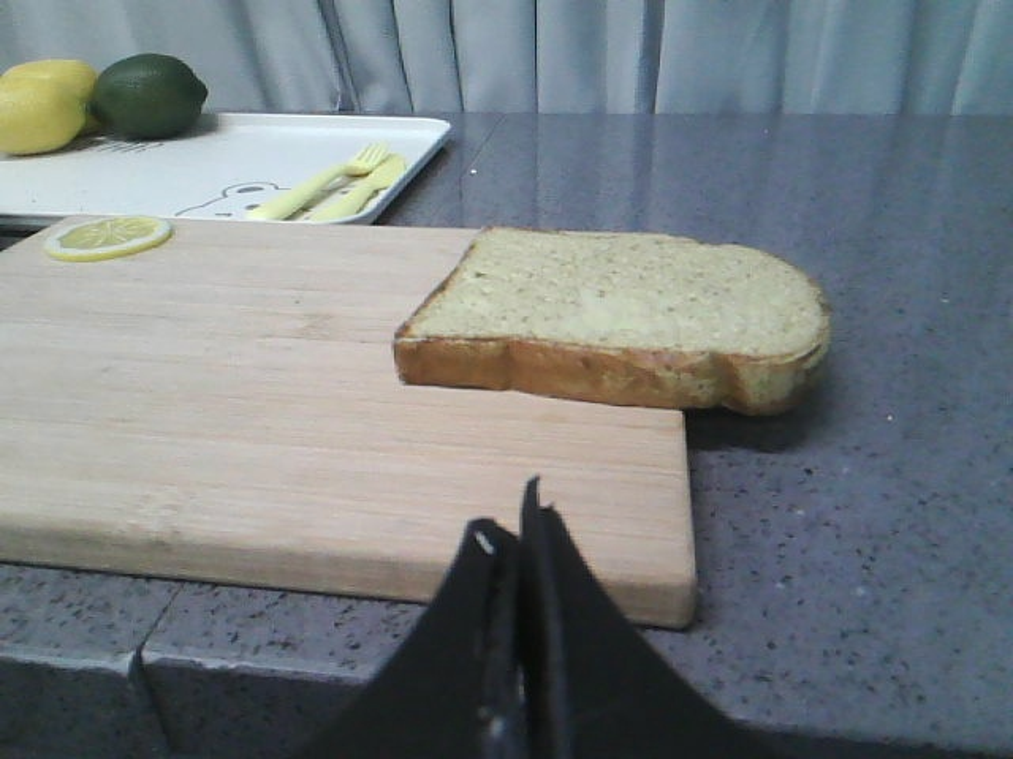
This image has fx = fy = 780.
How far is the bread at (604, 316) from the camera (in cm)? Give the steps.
Real size ≈ 13.9 cm
Endpoints: (421, 303), (828, 333)
Apparent size = √((828 - 421)² + (333 - 303)²) = 408 px
Distance = focal length × real size / apparent size = 780 × 13.9 / 408 = 26.6 cm
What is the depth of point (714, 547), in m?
0.22
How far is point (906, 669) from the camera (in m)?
0.18
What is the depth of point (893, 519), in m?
0.23
